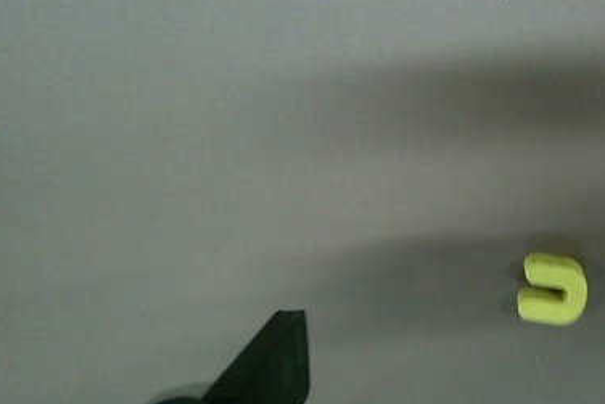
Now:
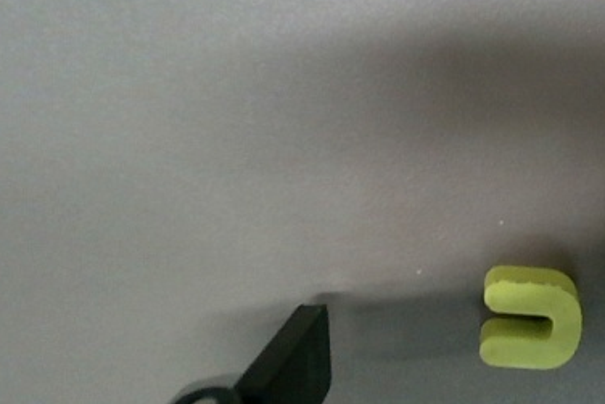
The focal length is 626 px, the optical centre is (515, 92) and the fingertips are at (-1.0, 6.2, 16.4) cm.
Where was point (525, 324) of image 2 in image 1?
[549, 293]
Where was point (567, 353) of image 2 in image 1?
[576, 313]
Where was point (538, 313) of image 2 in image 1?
[558, 287]
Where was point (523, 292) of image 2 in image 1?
[549, 272]
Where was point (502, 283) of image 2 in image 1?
[536, 265]
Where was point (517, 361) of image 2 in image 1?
[541, 317]
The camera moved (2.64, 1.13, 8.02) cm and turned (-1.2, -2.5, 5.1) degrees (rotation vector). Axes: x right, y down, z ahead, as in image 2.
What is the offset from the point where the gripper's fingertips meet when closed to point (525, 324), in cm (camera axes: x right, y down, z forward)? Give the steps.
Match in image 1: (549, 293)
Lens distortion: small
Without the rotation = (549, 293) rotated by (1.2, 2.5, -5.1) degrees = (593, 274)
Disparity in x = 593 − 525 = 68 px
Pixels from centre = 593 − 515 = 78 px
Depth = (focal length × move right − pixels from centre × move ahead) / disparity = (626 × 2.64 − 78 × 8.02) / 68 = (1652.64 − 625.56) / 68 = 1027.08 / 68 = 15.1 cm
Right of the camera = (x − centre x) × depth / focal length = (525 − 515) × 15.1 / 626 = 0.2 cm
Down from the camera = (y − centre y) × depth / focal length = (324 − 92) × 15.1 / 626 = 5.6 cm
From the fingertips = (right, down, depth) − fingertips = (0.2, 5.6, 15.1) − (-1.0, 6.2, 16.4) = (1.2, -0.6, -1.3) cm
Would the fingertips close on that exact spot? yes
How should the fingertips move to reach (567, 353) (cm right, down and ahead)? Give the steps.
Match in image 1: (576, 313)
Lens distortion: small
Without the rotation = (576, 313) rotated by (1.2, 2.5, -5.1) degrees = (622, 292)
Disparity in y = 292 − 353 = -61 px
Pixels from centre = 292 − 92 = 200 px
Depth = (focal length × move down − pixels from centre × move ahead) / disparity = (626 × 1.13 − 200 × 8.02) / (-61) = (707.38 − 1604) / (-61) = -896.62 / (-61) = 14.7 cm
Right of the camera = (x − centre x) × depth / focal length = (567 − 515) × 14.7 / 626 = 1.2 cm
Down from the camera = (y − centre y) × depth / focal length = (353 − 92) × 14.7 / 626 = 6.1 cm
From the fingertips = (right, down, depth) − fingertips = (1.2, 6.1, 14.7) − (-1.0, 6.2, 16.4) = (2.2, -0.1, -1.7) cm
Would the fingertips close on that exact spot? maybe
